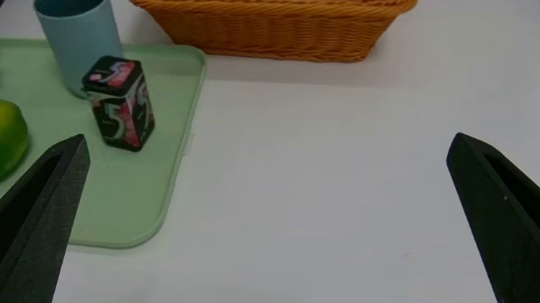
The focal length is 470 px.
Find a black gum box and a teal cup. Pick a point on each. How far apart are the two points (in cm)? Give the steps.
Black gum box: pixel (115, 78), depth ≈ 39.5 cm
Teal cup: pixel (67, 32), depth ≈ 42.2 cm
Offset across the image ≈ 6.9 cm
Depth offset = 42.2 - 39.5 = 2.7 cm
Distance = √(offset across the image² + depth offset²) = √(6.9² + 2.7²) = 7.4 cm
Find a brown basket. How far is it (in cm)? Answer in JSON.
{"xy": [285, 5], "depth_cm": 44.7}
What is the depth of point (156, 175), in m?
0.43
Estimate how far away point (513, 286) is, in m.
0.09
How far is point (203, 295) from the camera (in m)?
0.35
